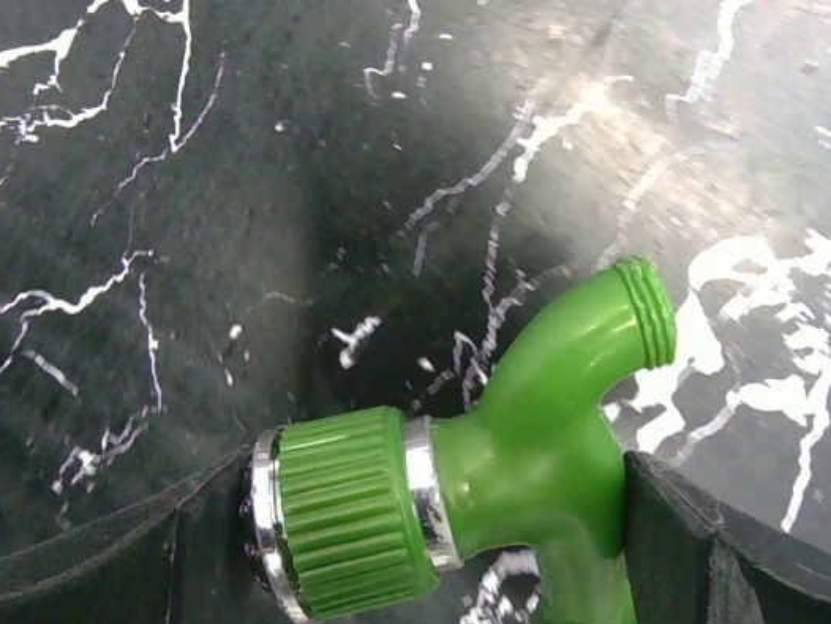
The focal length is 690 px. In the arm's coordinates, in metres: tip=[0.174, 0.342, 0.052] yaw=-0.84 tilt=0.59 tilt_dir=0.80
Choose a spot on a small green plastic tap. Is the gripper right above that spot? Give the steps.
Small green plastic tap: pixel (386, 493)
Going straight down, the gripper lands at: (442, 467)
Offset right in the picture ≈ -0.007 m
Offset up in the picture ≈ 0.007 m, after correcting for the viewing angle (in raw pixels, the point is below the landing spot)
Picture right, in the arm's axes = (cos(yaw), sin(yaw)) = (cos(-0.84), sin(-0.84)) = (0.667, -0.745)
Picture up, in the arm's axes = (-sin(yaw), cos(yaw)) = (0.745, 0.667)
Move = offset right × picture right + offset up × picture up = -0.007 × (0.667, -0.745) + 0.007 × (0.745, 0.667) = (0.001, 0.010) m
Goal = tip + move = (0.174, 0.342) + (0.001, 0.010) = (0.175, 0.352) m
Length of the move = √(0.001² + 0.010²) = 0.010 m
Lined up (within 0.02 m)? 0.010 < 0.02, so yes
